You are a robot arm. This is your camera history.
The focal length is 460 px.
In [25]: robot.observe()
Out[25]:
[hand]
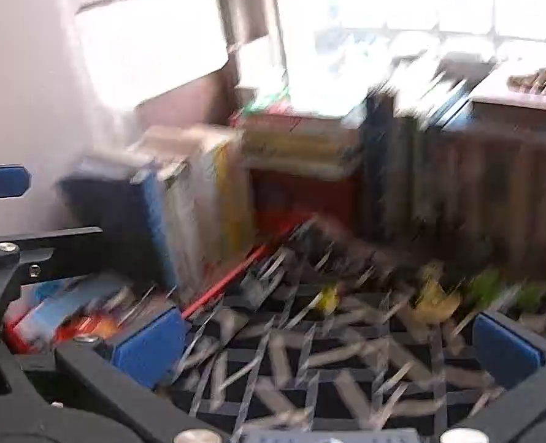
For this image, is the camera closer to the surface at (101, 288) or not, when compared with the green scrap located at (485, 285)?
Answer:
No.
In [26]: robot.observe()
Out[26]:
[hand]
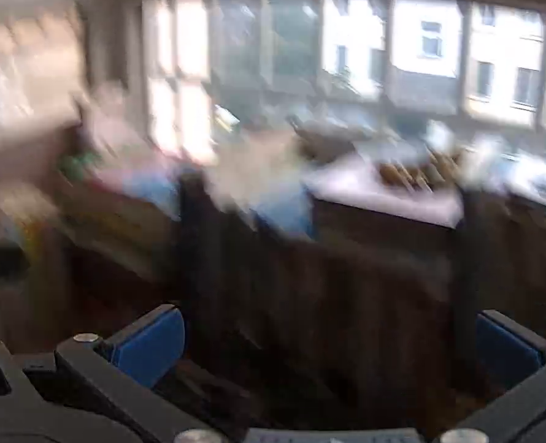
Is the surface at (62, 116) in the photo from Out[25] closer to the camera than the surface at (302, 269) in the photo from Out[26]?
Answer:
No.
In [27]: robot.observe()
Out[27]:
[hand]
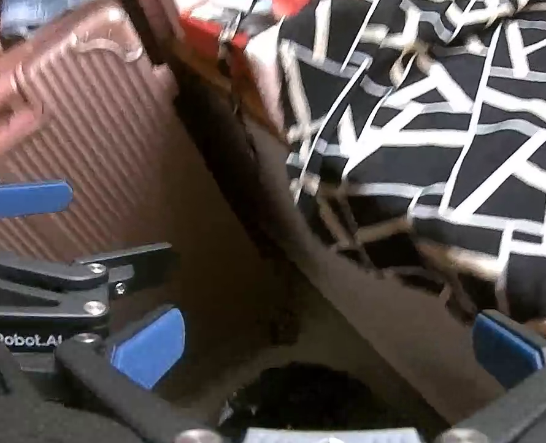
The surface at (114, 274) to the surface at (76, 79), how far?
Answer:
About 43.7cm.
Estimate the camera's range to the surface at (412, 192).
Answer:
About 28.6cm.
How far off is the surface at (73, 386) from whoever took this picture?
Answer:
About 7.6cm.
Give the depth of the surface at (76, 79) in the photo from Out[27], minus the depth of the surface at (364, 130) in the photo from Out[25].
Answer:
-18.9cm.
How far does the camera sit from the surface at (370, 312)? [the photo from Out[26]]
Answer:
About 50.9cm.
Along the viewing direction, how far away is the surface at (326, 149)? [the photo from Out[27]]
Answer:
About 33.9cm.
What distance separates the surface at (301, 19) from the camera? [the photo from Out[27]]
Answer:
About 34.2cm.
